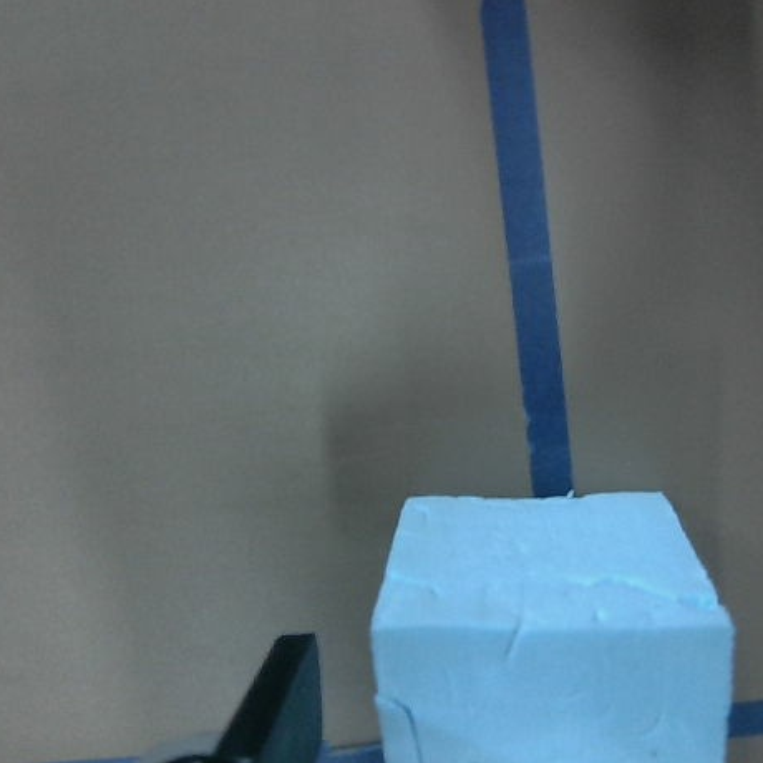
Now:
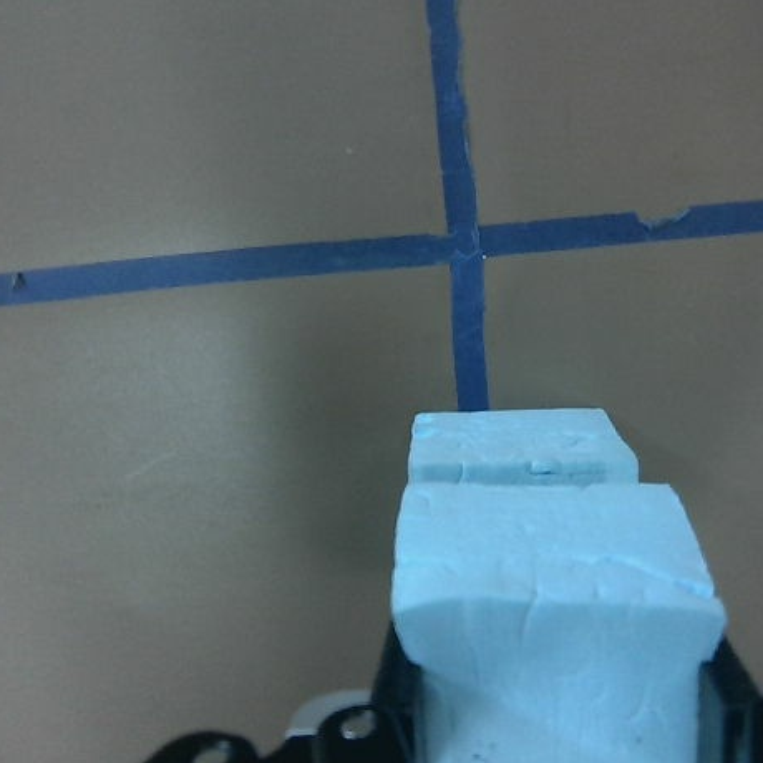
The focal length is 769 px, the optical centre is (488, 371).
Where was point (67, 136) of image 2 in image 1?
out of view
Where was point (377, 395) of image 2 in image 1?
out of view
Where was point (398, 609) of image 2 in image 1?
moved
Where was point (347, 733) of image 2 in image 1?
on the gripper
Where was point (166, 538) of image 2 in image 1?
out of view
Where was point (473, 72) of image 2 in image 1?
out of view
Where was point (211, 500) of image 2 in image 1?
out of view
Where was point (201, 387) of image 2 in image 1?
out of view
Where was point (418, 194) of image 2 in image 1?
out of view
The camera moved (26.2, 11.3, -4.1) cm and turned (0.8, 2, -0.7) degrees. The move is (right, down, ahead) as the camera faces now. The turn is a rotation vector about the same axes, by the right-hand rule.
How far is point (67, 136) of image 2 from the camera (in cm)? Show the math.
In image 1: out of view, so can't triangulate
Depth ~ 23.2 cm
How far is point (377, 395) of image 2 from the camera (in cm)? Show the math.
In image 1: out of view, so can't triangulate
Depth ~ 24.9 cm
